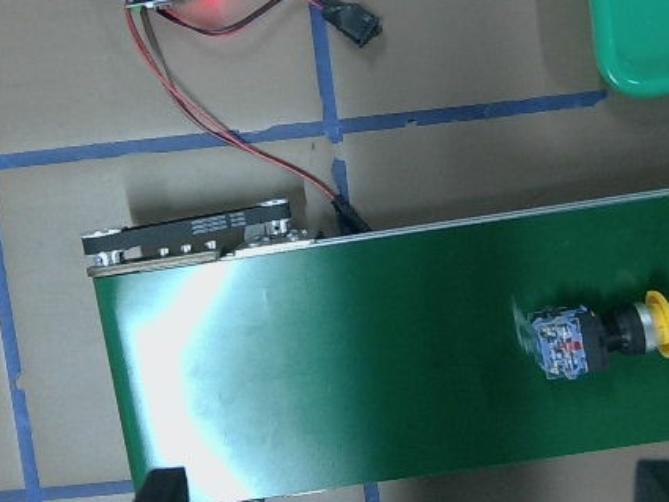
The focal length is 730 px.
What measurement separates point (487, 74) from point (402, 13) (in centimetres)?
7.0

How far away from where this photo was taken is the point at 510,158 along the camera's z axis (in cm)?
48.7

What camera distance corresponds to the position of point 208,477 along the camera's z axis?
448 millimetres

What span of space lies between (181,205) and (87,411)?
0.163m

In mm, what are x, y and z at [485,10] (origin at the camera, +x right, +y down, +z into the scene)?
(100, -159, 471)

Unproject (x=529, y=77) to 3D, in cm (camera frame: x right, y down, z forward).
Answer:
(13.0, -11.6, 47.8)

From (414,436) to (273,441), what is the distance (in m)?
0.085

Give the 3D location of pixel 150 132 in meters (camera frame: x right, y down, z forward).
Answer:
(-0.124, -0.080, 0.491)

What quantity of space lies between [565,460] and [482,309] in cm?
16.7

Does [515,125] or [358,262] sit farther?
[515,125]

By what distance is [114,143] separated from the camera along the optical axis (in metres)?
0.492

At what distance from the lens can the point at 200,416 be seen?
17.42 inches

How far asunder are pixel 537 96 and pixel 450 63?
0.062 metres

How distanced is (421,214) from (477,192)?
0.135 feet

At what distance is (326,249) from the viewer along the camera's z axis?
1.395ft

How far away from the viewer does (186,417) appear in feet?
1.453

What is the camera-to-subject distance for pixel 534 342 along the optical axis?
1.398 feet

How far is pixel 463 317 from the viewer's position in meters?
0.430

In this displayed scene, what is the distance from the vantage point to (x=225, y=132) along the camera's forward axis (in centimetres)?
48.6

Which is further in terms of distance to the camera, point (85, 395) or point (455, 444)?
point (85, 395)
